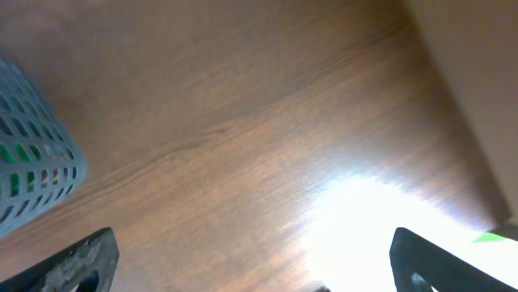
Operator: Please report the distance between the fingertips and the basket at (42, 158). Round it.
Robot: 13 inches
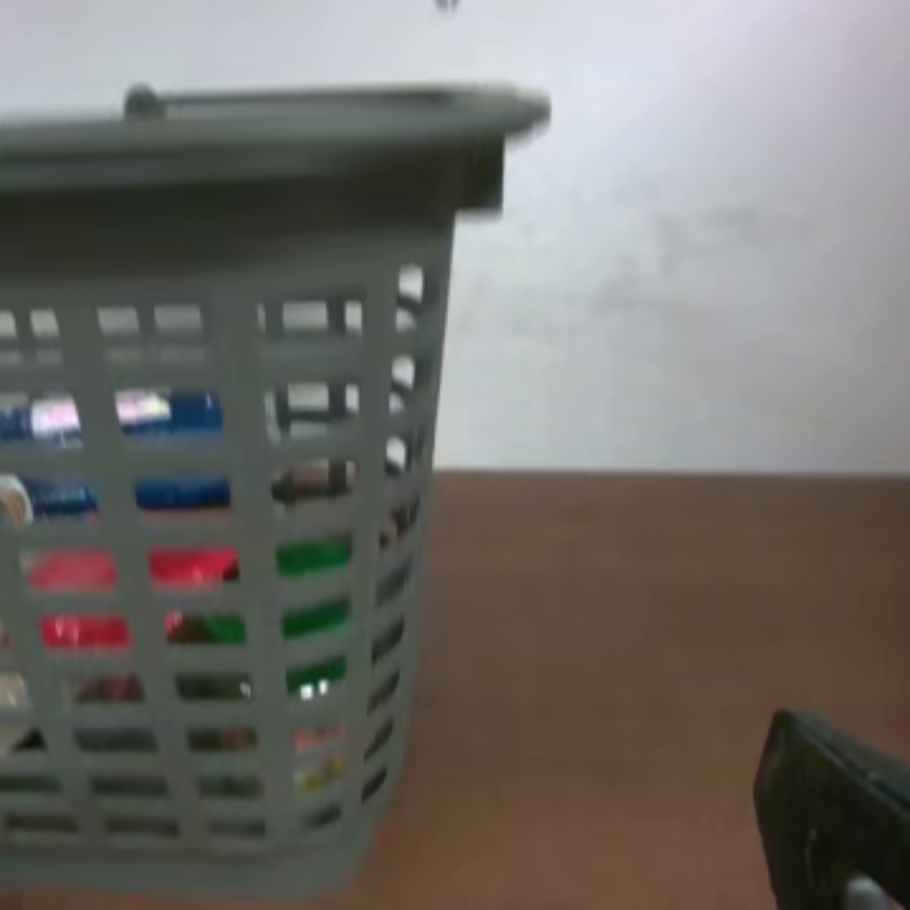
Operator: Please report the distance between the fingertips and the basket at (125, 302). Round it.
Robot: 5 inches
